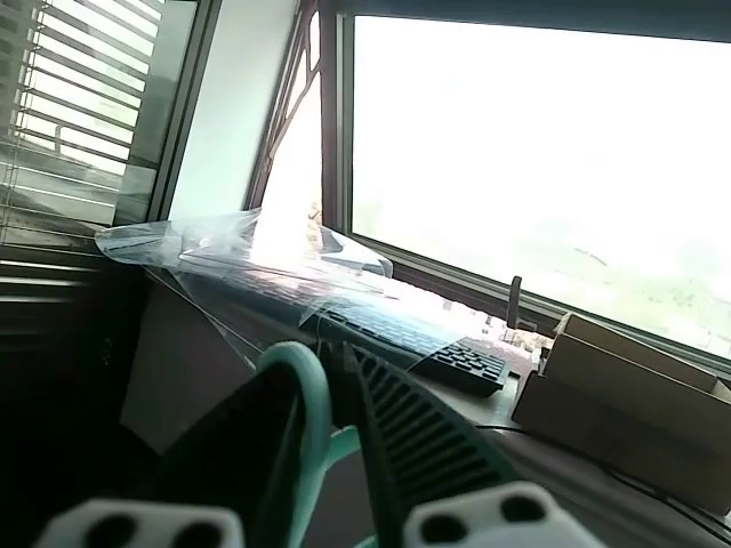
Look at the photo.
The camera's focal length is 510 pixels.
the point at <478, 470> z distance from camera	8.8 cm
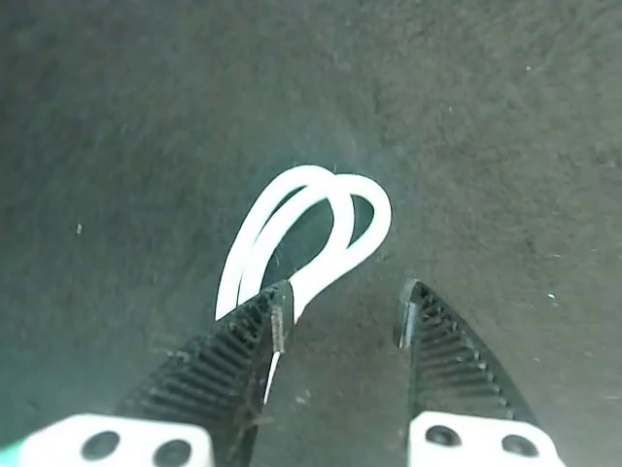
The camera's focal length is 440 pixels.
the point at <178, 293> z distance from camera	16.9 cm
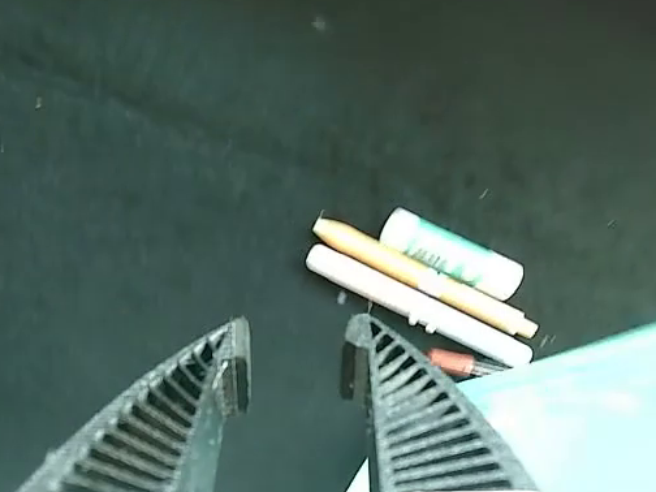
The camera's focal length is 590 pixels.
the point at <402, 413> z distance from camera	10.3 cm
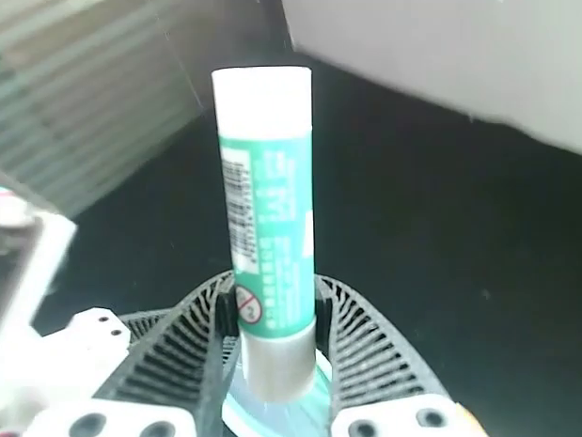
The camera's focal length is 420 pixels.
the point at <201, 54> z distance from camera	72.5 cm
